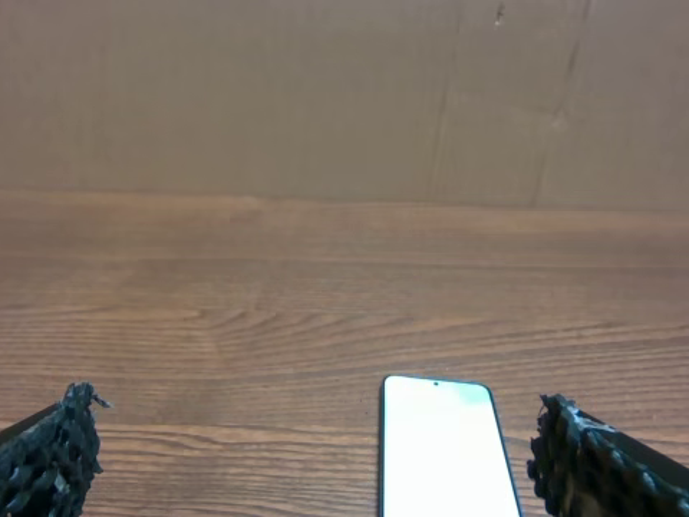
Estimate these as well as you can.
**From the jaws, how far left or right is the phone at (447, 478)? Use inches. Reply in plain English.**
The left/right displacement of the phone at (447, 478) relative to the tool tip is 3 inches to the right.

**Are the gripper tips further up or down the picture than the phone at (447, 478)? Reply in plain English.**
The gripper tips are further up in the picture.

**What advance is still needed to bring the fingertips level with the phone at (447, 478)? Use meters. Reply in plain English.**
In the pointing direction, the distance still to close between the jaws and the phone at (447, 478) is 0.11 meters.

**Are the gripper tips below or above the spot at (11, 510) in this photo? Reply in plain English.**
In the photo, the gripper tips are above the spot at (11, 510).

